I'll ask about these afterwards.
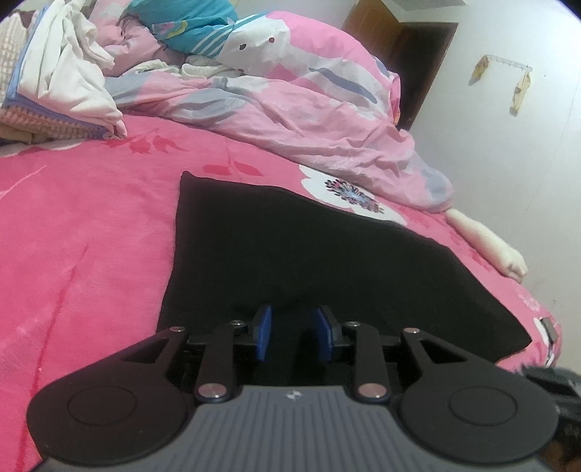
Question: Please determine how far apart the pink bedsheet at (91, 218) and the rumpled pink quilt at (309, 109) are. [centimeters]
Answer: approximately 61.6 cm

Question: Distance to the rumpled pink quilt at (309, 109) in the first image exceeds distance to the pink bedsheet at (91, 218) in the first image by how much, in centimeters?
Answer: approximately 47.1 cm

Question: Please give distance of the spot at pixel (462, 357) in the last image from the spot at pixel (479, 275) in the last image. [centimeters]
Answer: approximately 52.2 cm

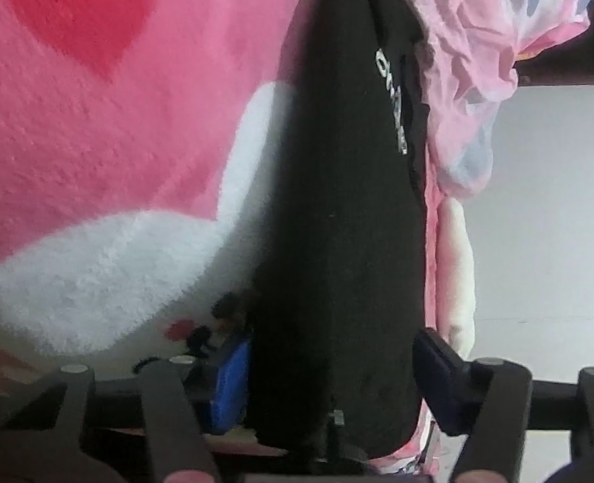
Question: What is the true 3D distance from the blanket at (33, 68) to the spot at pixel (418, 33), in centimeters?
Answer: approximately 66.0 cm

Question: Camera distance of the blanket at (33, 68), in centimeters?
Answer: approximately 9.2 cm

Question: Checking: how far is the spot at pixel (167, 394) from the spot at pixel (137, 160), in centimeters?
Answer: approximately 6.3 cm

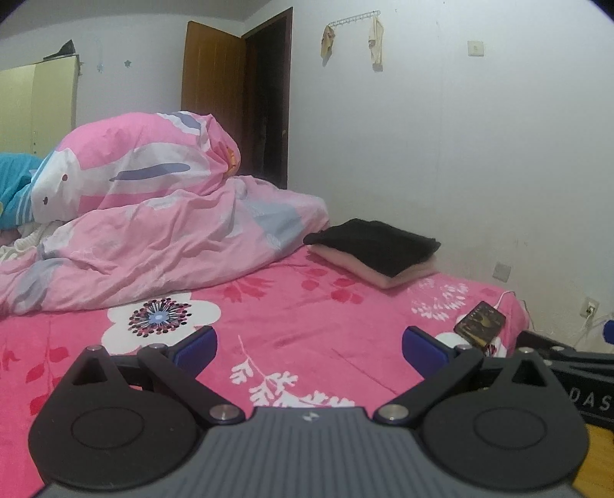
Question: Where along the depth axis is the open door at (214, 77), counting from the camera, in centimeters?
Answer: approximately 210.0 cm

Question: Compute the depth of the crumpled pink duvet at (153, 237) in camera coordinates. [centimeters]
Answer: approximately 62.7 cm

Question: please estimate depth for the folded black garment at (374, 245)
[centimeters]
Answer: approximately 66.1 cm

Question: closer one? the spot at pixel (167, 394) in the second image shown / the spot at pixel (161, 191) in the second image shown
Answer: the spot at pixel (167, 394) in the second image shown

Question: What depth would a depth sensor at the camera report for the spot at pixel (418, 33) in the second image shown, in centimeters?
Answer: approximately 65.4 cm

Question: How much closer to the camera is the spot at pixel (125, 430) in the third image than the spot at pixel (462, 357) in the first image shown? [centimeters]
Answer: 2.6 cm

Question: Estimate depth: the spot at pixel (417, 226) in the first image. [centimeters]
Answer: approximately 56.3 cm

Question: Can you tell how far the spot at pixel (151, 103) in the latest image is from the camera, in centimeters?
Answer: approximately 196.4 cm

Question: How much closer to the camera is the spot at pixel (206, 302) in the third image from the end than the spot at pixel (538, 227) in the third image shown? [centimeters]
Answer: 82.5 cm

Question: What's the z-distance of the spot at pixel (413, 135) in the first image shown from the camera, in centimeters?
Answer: approximately 197.0 cm

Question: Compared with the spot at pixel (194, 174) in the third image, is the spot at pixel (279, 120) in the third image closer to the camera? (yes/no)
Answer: no

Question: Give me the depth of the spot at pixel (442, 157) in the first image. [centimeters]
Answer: approximately 171.4 cm

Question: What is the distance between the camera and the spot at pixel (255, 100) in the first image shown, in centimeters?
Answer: approximately 59.3 cm

